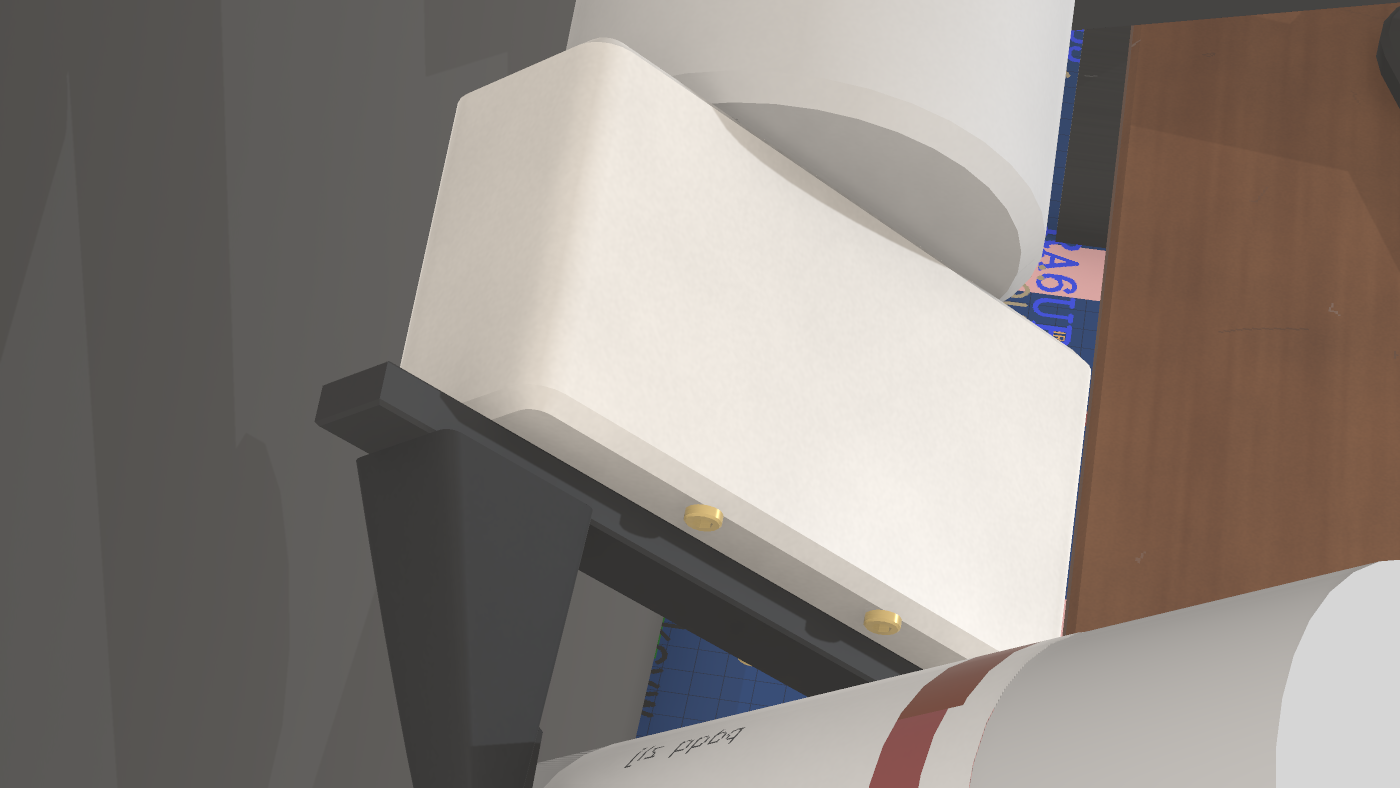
> Of the point at column 15, row 199 and the point at column 1153, row 594, which lies nearer to the camera?
point at column 15, row 199
> How far does the camera sit from the point at column 1207, row 4? [centimeters] Number only.
82.8
> depth from camera for the point at column 782, row 321
[centimeters] Number only.
45.8
> From this vantage point, how far off is the point at column 1154, row 7? [centimeters] Number only.
82.6
